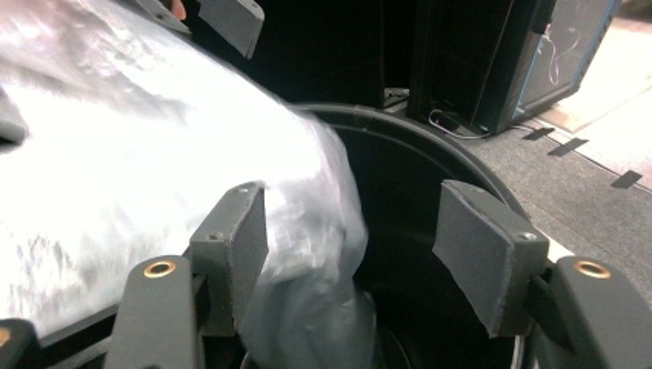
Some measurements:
Depth estimate for the point at (x=366, y=145), please.
=> Close to 0.24 m.
Need the closer of the point at (x=371, y=211) and the point at (x=463, y=56) to the camera.
=> The point at (x=371, y=211).
Which one is more distant from the lens: the point at (x=431, y=63) or the point at (x=469, y=274)?
=> The point at (x=431, y=63), I'd say.
How far into the scene is the point at (x=486, y=86), counting from the camera?
=> Depth: 1.42 m.
